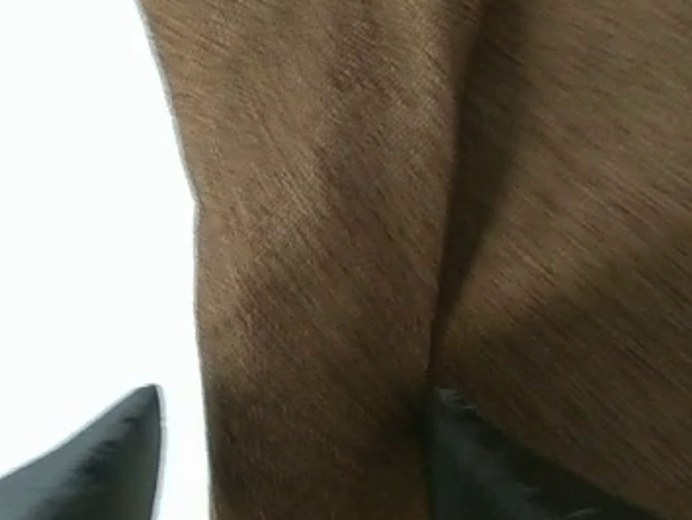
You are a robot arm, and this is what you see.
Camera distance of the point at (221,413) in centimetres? 14.0 centimeters
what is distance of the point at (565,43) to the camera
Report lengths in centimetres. 13.2 centimeters
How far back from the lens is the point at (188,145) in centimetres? 15.4 centimeters
